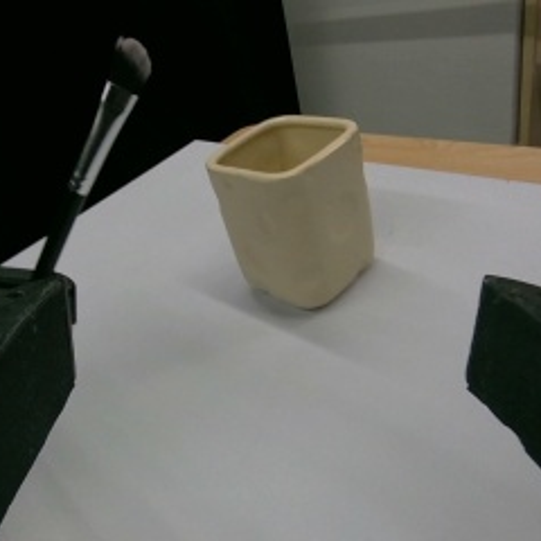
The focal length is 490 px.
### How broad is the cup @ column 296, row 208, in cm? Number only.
9.6

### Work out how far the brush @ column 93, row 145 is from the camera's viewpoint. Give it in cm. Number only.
16.3

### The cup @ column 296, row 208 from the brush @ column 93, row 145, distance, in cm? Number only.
14.8

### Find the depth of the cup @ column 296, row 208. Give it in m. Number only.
0.284

